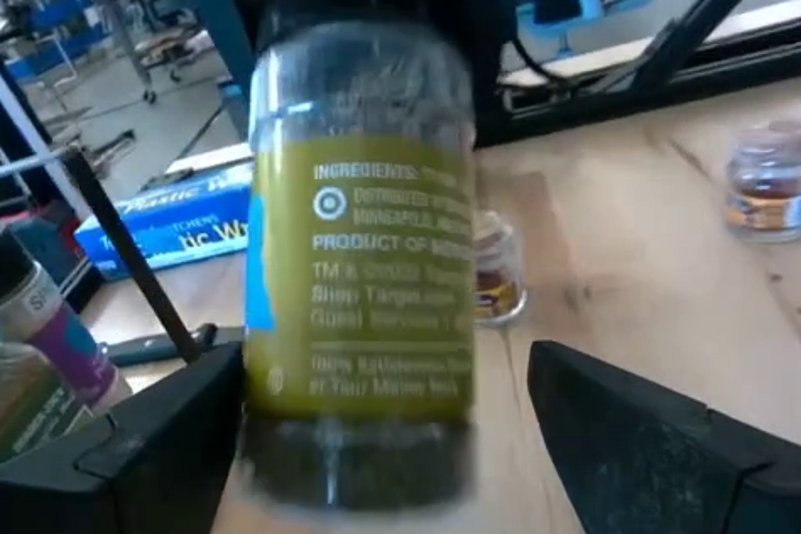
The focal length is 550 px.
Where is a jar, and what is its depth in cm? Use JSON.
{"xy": [778, 164], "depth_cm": 27.9}
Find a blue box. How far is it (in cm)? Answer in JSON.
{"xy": [185, 218], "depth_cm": 47.7}
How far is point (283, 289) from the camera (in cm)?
9.0
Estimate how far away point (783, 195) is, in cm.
28.3
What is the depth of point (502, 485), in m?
0.236
